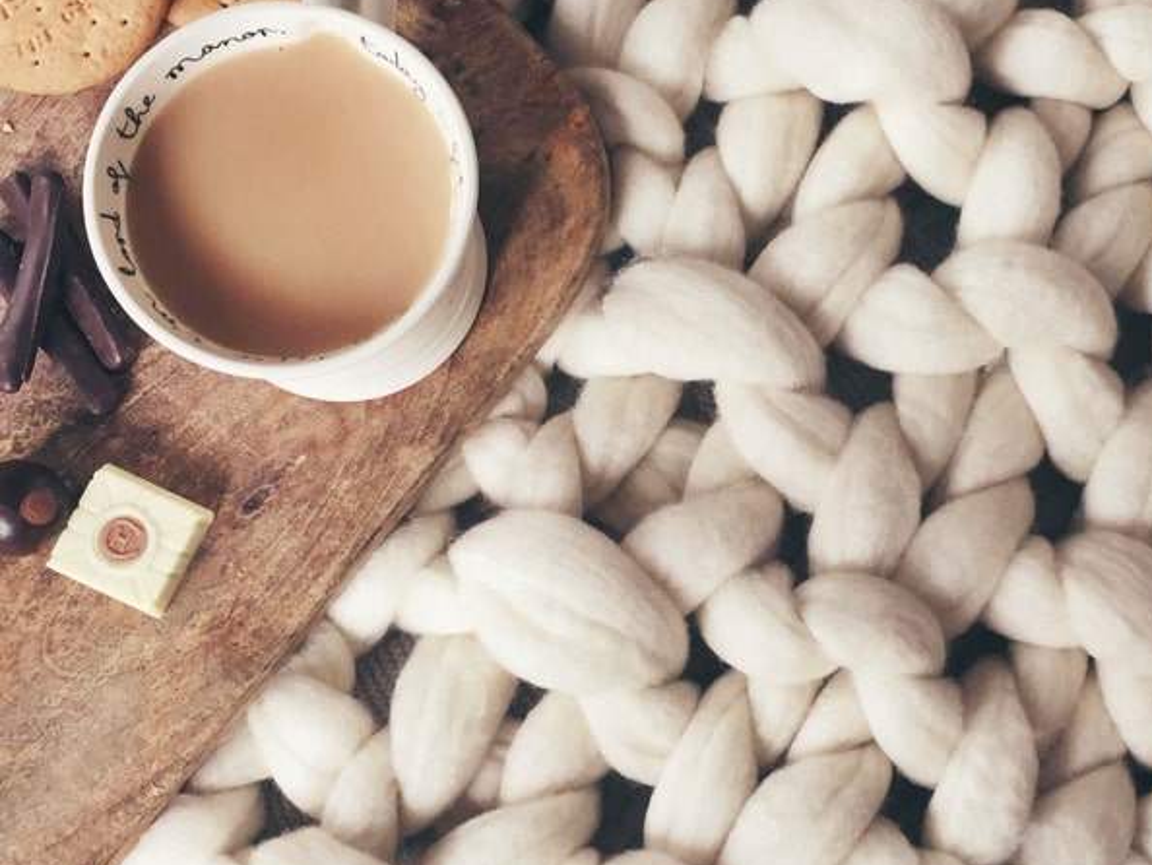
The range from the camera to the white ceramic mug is 59.4 cm.
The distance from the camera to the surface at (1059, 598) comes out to 60.2 cm.
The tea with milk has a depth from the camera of 61.9 cm.
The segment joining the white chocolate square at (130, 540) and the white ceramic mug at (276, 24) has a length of 13.1 cm.
